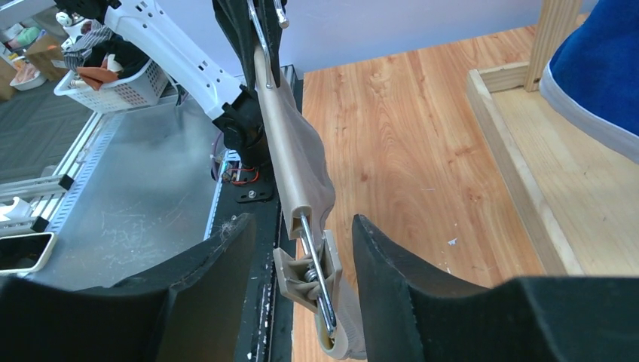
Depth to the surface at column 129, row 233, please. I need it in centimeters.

In this image, the depth of the surface at column 129, row 233 is roughly 60 centimeters.

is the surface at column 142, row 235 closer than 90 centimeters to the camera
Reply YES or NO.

YES

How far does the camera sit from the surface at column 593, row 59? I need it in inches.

The surface at column 593, row 59 has a depth from the camera of 6 inches.

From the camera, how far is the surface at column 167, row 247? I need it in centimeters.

From the viewpoint of this photo, the surface at column 167, row 247 is 56 centimeters away.

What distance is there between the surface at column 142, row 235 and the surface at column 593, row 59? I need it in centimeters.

The distance of the surface at column 142, row 235 from the surface at column 593, row 59 is about 65 centimeters.

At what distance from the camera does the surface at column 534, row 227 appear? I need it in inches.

The surface at column 534, row 227 appears at a camera distance of 16 inches.

